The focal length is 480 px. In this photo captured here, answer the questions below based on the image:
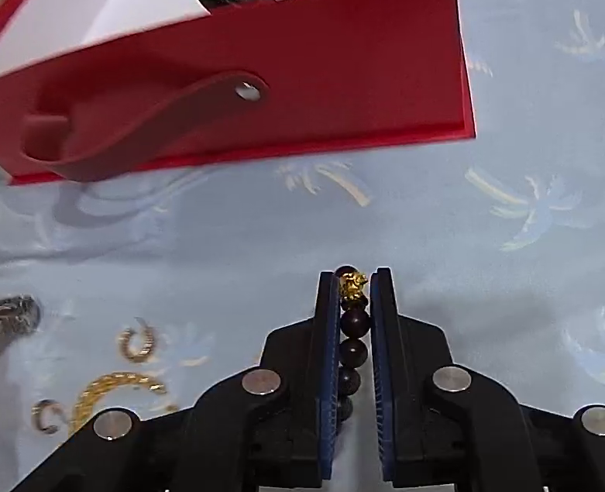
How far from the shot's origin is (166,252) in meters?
0.236

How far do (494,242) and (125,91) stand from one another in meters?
0.185

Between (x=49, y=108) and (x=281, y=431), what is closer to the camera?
(x=281, y=431)

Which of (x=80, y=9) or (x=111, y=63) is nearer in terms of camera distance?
(x=111, y=63)

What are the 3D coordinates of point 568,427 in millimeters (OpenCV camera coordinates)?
(40, 30, 64)

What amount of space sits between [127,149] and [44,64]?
65 millimetres

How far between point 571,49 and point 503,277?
0.493 feet

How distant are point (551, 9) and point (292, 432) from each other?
0.293 m

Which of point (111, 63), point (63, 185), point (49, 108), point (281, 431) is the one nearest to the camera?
point (281, 431)

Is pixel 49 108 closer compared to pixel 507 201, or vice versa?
pixel 507 201

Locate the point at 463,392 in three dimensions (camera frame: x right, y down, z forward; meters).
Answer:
(0.025, 0.024, 0.071)

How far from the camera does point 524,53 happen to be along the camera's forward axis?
0.234 m

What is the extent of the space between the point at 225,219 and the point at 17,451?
0.169m

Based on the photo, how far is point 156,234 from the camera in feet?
0.805

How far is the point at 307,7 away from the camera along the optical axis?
163 mm

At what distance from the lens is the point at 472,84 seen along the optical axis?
0.765ft

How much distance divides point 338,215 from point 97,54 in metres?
0.136

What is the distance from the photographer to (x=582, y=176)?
186 mm

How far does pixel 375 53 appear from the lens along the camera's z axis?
18.1 cm

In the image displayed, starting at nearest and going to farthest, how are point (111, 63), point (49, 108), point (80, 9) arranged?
point (111, 63), point (49, 108), point (80, 9)

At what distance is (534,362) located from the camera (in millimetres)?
157

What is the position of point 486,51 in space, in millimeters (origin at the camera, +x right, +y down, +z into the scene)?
(105, -109, 243)

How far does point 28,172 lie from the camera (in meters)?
0.306
